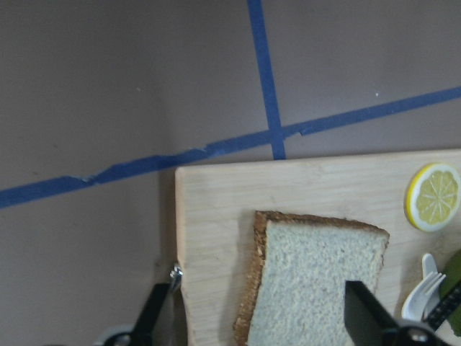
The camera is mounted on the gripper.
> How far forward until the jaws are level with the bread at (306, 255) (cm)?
6.4 cm
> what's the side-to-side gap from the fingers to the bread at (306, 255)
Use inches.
1.5 in to the right
